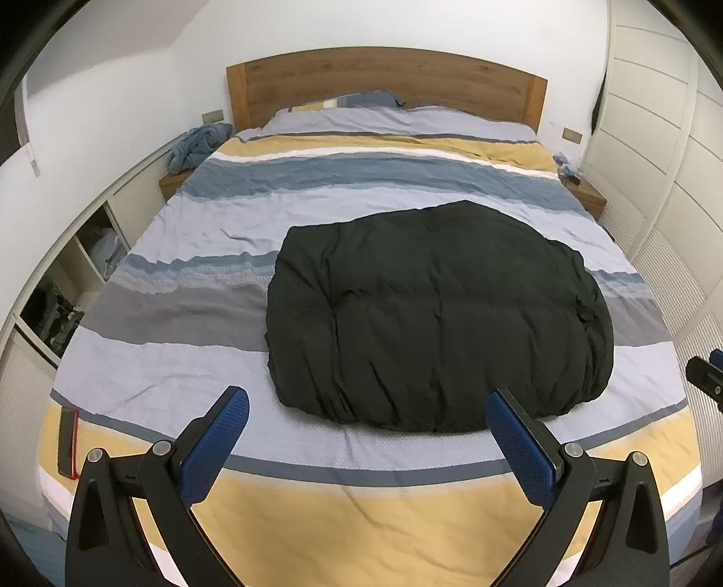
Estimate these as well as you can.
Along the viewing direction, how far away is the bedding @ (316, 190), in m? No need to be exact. 0.72 meters
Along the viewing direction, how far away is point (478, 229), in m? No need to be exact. 0.33 meters
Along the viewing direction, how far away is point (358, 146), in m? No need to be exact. 1.00 meters
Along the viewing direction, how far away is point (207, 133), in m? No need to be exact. 1.13 meters
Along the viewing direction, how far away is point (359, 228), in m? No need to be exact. 0.36 meters
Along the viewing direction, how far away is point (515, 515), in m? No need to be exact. 0.22 meters
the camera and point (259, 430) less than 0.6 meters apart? yep
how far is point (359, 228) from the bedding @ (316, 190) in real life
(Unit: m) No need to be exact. 0.44 meters
